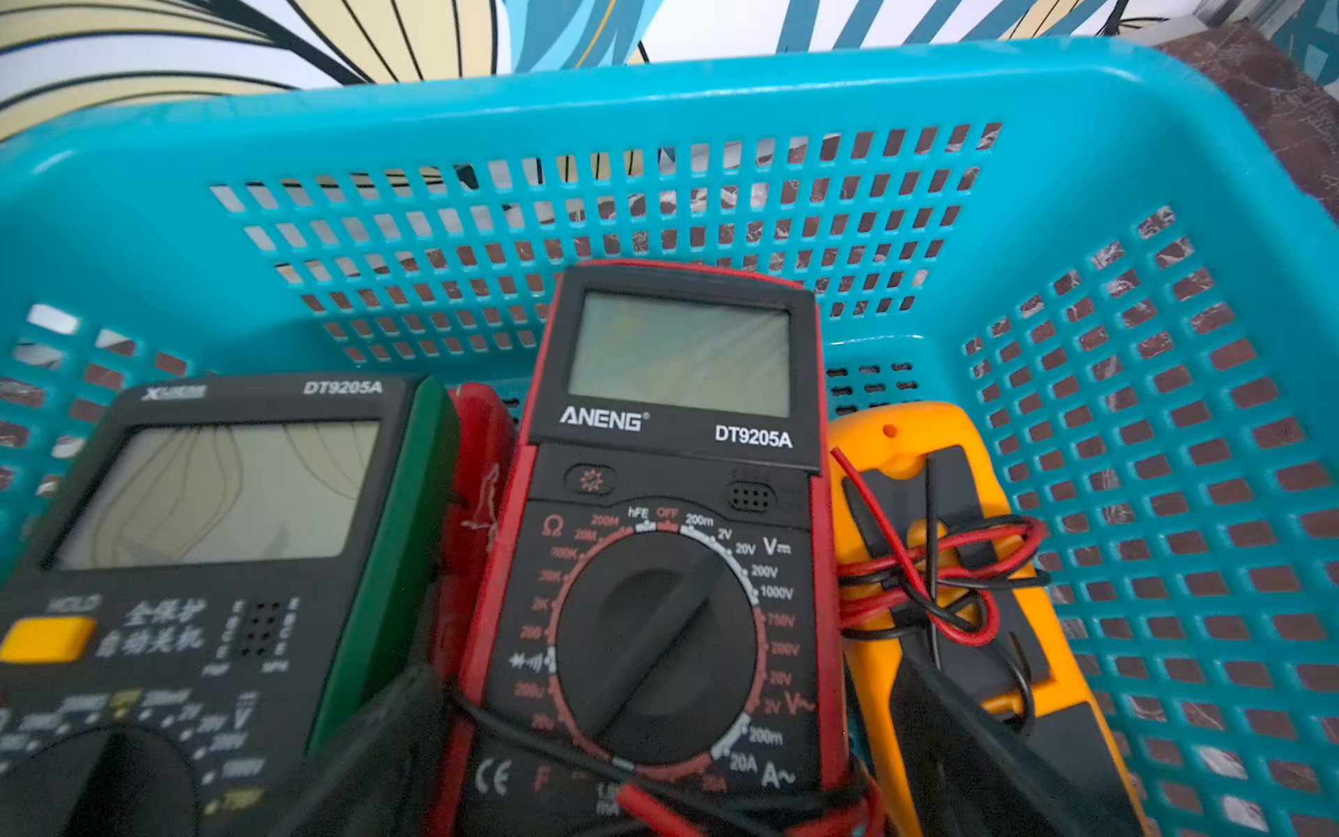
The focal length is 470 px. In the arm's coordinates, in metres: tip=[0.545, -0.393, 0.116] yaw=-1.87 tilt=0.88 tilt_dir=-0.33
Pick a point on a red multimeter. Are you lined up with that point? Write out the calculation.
Red multimeter: pixel (674, 464)
Where the gripper would land, going straight down: (668, 679)
Error right in the picture ≈ 0.002 m
Error up in the picture ≈ 0.046 m
Picture right, in the arm's axes = (cos(yaw), sin(yaw)) = (cos(-1.87), sin(-1.87)) = (-0.295, -0.956)
Picture up, in the arm's axes = (-sin(yaw), cos(yaw)) = (0.956, -0.295)
Move = error right × picture right + error up × picture up = 0.002 × (-0.295, -0.956) + 0.046 × (0.956, -0.295) = (0.043, -0.015) m
Target = tip + move = (0.545, -0.393) + (0.043, -0.015) = (0.588, -0.408) m
Length of the move = √(0.043² + (-0.015)²) = 0.046 m
Lined up (within 0.02 m)? 0.046 ≥ 0.02, so no
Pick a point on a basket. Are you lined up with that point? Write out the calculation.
Basket: pixel (508, 102)
Where the gripper would land, going straight down: (668, 679)
Error right in the picture ≈ -0.046 m
Error up in the picture ≈ 0.139 m
Picture right, in the arm's axes = (cos(yaw), sin(yaw)) = (cos(-1.87), sin(-1.87)) = (-0.295, -0.956)
Picture up, in the arm's axes = (-sin(yaw), cos(yaw)) = (0.956, -0.295)
Move = error right × picture right + error up × picture up = -0.046 × (-0.295, -0.956) + 0.139 × (0.956, -0.295) = (0.146, 0.003) m
Target = tip + move = (0.545, -0.393) + (0.146, 0.003) = (0.691, -0.390) m
Length of the move = √(0.146² + 0.003²) = 0.146 m
Lined up (within 0.02 m)? 0.146 ≥ 0.02, so no
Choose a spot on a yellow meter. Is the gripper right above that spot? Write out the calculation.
Yellow meter: pixel (942, 499)
Where the gripper would land, going straight down: (668, 679)
Error right in the picture ≈ 0.091 m
Error up in the picture ≈ 0.045 m
Picture right, in the arm's axes = (cos(yaw), sin(yaw)) = (cos(-1.87), sin(-1.87)) = (-0.295, -0.956)
Picture up, in the arm's axes = (-sin(yaw), cos(yaw)) = (0.956, -0.295)
Move = error right × picture right + error up × picture up = 0.091 × (-0.295, -0.956) + 0.045 × (0.956, -0.295) = (0.016, -0.100) m
Target = tip + move = (0.545, -0.393) + (0.016, -0.100) = (0.561, -0.493) m
Length of the move = √(0.016² + (-0.100)²) = 0.101 m
Lined up (within 0.02 m)? 0.101 ≥ 0.02, so no
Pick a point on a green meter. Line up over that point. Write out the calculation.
Green meter: pixel (217, 508)
Where the gripper would land, going straight down: (668, 679)
Error right in the picture ≈ -0.107 m
Error up in the picture ≈ 0.034 m
Picture right, in the arm's axes = (cos(yaw), sin(yaw)) = (cos(-1.87), sin(-1.87)) = (-0.295, -0.956)
Picture up, in the arm's axes = (-sin(yaw), cos(yaw)) = (0.956, -0.295)
Move = error right × picture right + error up × picture up = -0.107 × (-0.295, -0.956) + 0.034 × (0.956, -0.295) = (0.064, 0.092) m
Target = tip + move = (0.545, -0.393) + (0.064, 0.092) = (0.609, -0.301) m
Length of the move = √(0.064² + 0.092²) = 0.112 m
Lined up before moving (within 0.02 m)? 0.112 ≥ 0.02, so no
